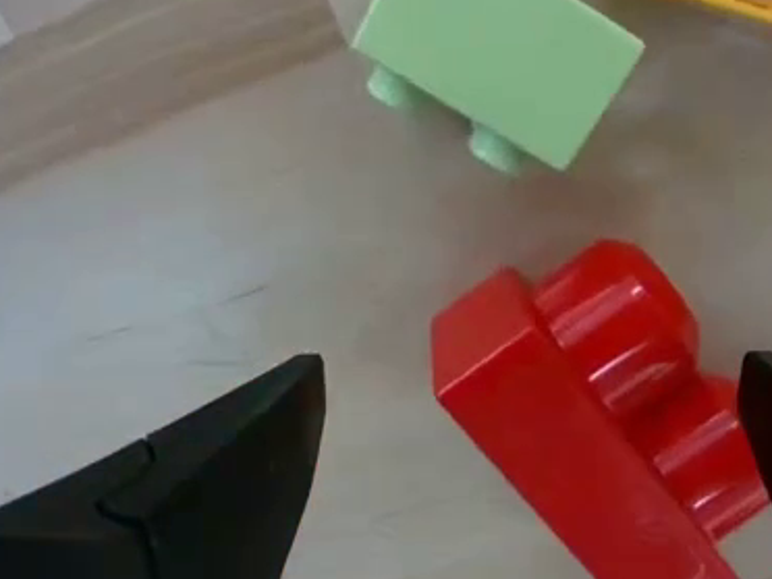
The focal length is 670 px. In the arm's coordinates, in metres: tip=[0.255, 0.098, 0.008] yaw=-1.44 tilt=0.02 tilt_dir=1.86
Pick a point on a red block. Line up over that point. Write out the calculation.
Red block: pixel (604, 432)
Spot straight below the gripper: (536, 377)
Error right in the image: about 0.010 m
Error up in the image: about -0.004 m
Image right, in the arm's axes = (cos(yaw), sin(yaw)) = (cos(-1.44), sin(-1.44)) = (0.130, -0.991)
Image up, in the arm's axes = (-sin(yaw), cos(yaw)) = (0.991, 0.130)
Move = error right * image right + error up * image up = 0.010 * (0.130, -0.991) + (-0.004) * (0.991, 0.130) = (-0.003, -0.010) m
New position = tip + move = (0.255, 0.098) + (-0.003, -0.010) = (0.252, 0.088) m
Distance to move = sqrt((-0.003)^2 + (-0.010)^2) = 0.010 m
Lined up before the move (within 0.02 m)? 0.010 < 0.02, so yes
